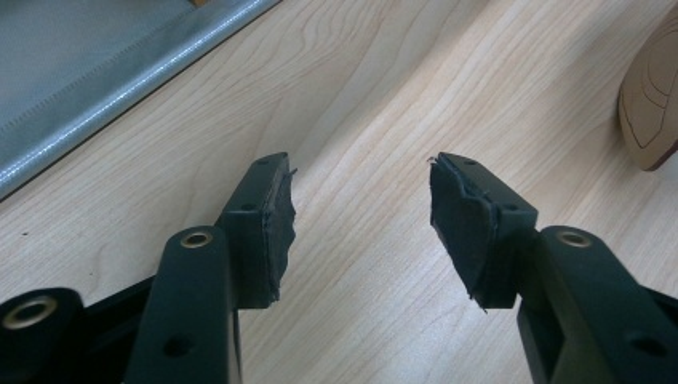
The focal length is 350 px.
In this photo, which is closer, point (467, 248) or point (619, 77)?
point (467, 248)

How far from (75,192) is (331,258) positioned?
121 mm

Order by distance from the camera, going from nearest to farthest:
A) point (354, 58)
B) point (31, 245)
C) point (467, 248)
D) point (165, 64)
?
point (467, 248) → point (31, 245) → point (165, 64) → point (354, 58)

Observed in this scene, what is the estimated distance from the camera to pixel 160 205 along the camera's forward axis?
160 millimetres

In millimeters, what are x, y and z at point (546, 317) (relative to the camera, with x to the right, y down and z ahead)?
(42, 25, 70)

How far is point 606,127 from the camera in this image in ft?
0.64

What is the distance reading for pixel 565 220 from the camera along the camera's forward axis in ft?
0.57

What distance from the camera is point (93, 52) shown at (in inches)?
7.04

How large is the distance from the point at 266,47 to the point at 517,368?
0.20m

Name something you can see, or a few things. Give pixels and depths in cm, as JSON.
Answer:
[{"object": "tan shoe sole", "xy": [651, 96], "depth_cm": 15.3}]

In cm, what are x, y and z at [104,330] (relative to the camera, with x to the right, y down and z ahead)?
(-4.4, 2.6, 6.5)

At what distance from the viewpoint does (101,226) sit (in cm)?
15.5

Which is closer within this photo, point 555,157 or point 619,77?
point 555,157

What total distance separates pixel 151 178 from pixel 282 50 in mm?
96

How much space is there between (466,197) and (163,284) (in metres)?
0.07

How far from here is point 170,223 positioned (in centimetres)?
15.8

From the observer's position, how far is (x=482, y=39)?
20.6cm

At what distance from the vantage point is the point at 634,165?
0.619 feet
